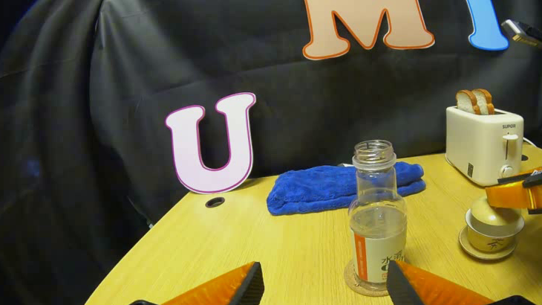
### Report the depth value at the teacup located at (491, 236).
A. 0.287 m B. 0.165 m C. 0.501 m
B.

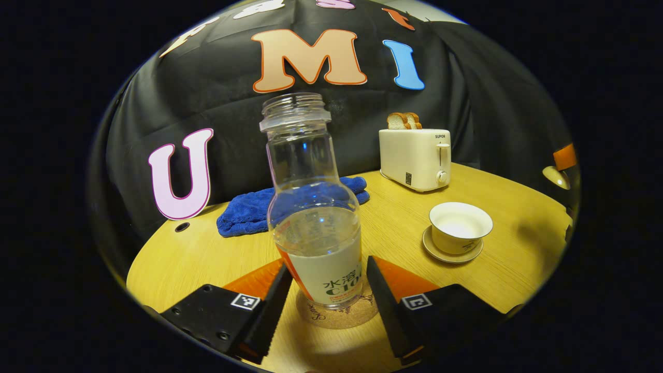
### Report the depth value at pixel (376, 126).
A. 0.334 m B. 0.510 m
B.

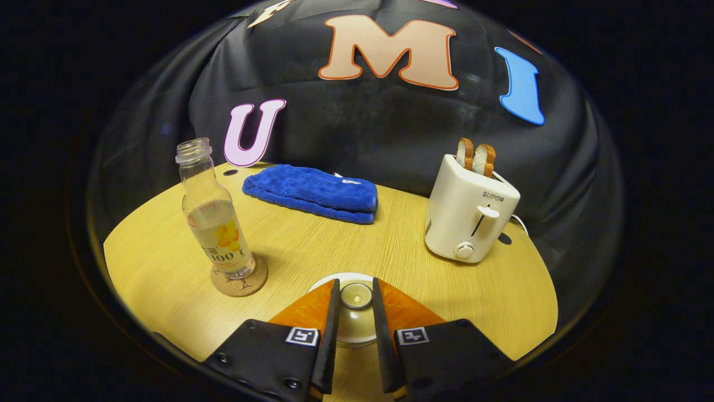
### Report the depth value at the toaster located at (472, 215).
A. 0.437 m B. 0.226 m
B.

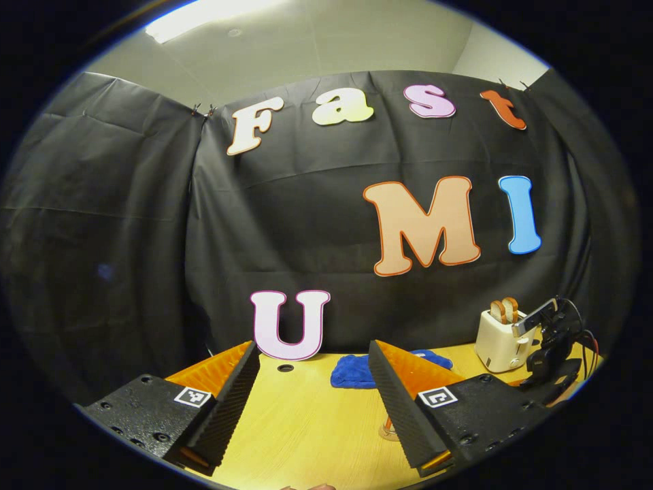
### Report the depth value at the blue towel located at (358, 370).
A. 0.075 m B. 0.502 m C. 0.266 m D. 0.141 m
B.

